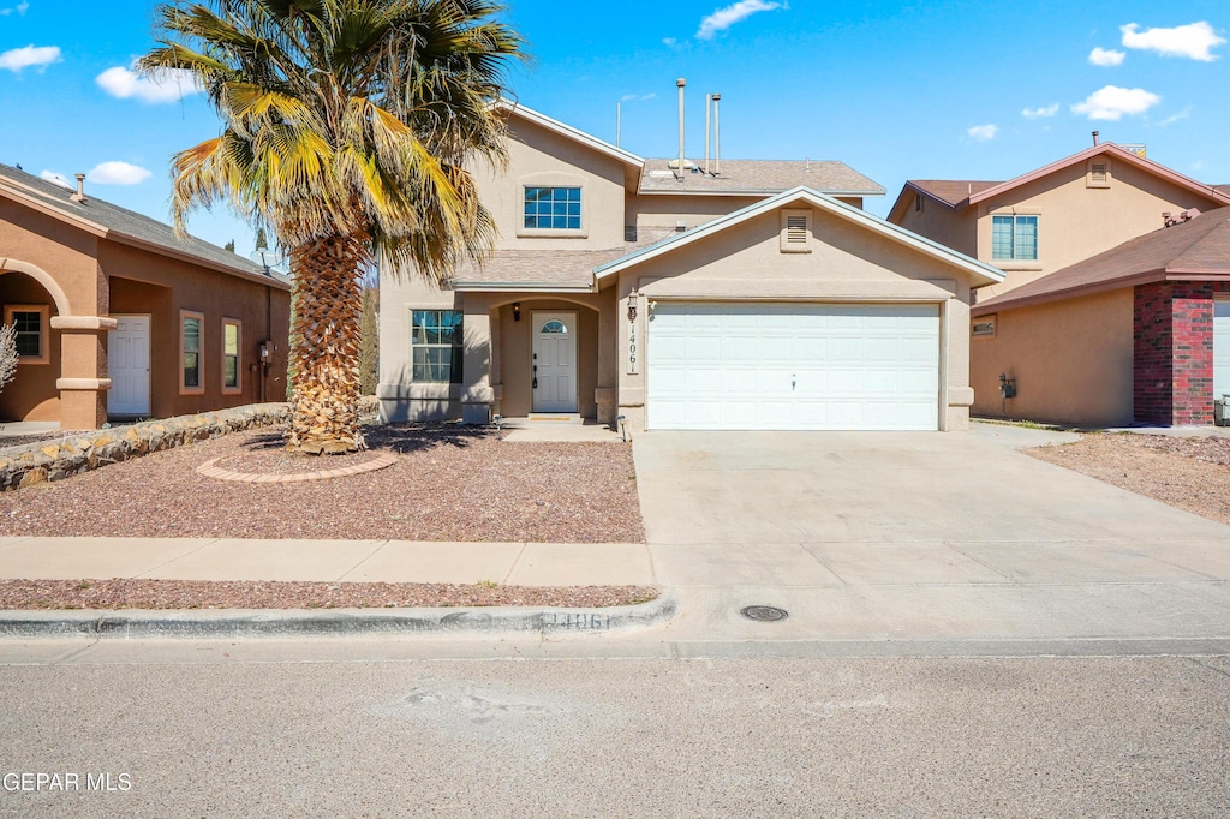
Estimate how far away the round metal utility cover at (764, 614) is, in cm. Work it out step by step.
Endpoints: (739, 612), (788, 614)
Real span: about 36.1 cm
Span in the image = sqrt((788 - 739)^2 + (614 - 612)^2) = 49 px
Focal length: about 780 px
Depth = focal length * real span / span in the image = 780 * 36.1 / 49 = 574.7 cm
